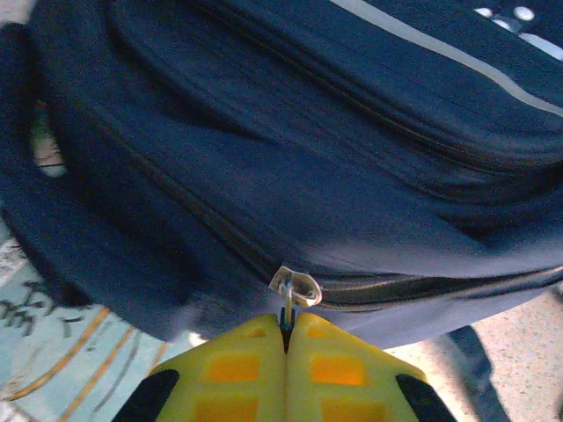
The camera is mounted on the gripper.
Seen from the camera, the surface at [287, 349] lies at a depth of 7 cm.
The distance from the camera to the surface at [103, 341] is 17 cm.
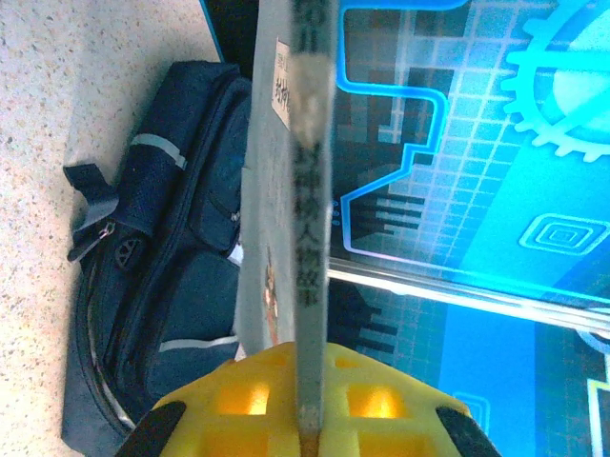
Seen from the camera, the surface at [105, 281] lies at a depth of 32 cm.
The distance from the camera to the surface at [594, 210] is 57 cm.
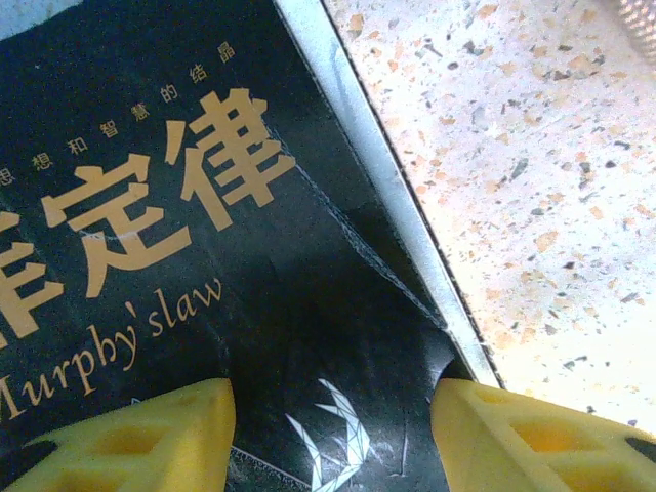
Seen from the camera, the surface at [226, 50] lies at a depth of 9 cm.
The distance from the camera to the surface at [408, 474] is 9 cm.
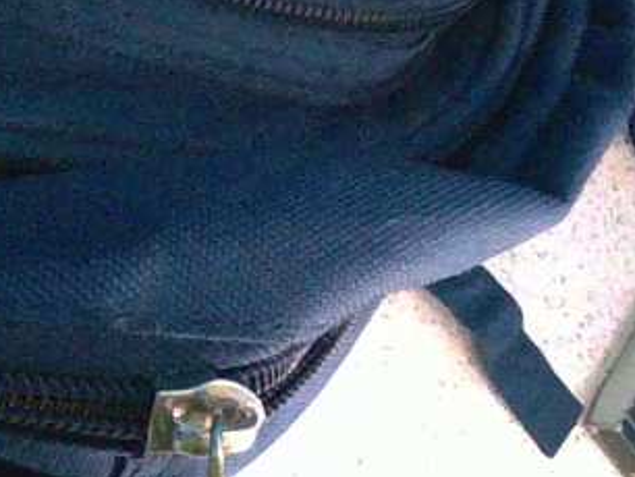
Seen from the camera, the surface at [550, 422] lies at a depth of 31 cm.
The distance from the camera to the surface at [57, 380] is 12 cm.
